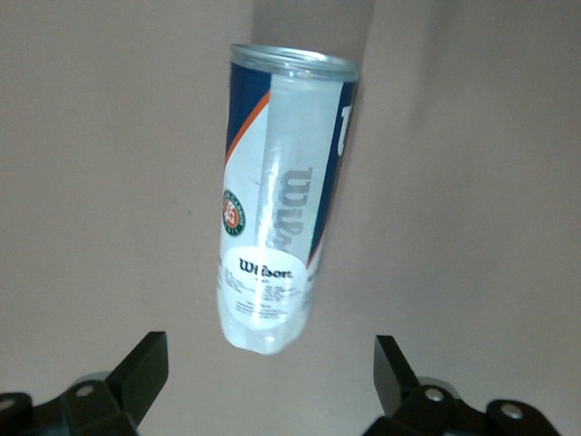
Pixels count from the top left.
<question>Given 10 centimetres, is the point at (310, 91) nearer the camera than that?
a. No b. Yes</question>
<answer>a</answer>
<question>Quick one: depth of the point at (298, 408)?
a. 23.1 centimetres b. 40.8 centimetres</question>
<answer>b</answer>
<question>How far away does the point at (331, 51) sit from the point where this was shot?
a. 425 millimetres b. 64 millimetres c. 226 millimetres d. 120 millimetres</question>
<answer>c</answer>
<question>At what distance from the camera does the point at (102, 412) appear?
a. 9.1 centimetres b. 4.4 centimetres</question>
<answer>a</answer>
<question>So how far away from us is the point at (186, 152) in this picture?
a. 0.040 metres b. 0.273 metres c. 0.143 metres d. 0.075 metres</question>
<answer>b</answer>
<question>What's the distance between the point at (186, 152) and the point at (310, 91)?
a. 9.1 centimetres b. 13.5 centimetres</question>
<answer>b</answer>
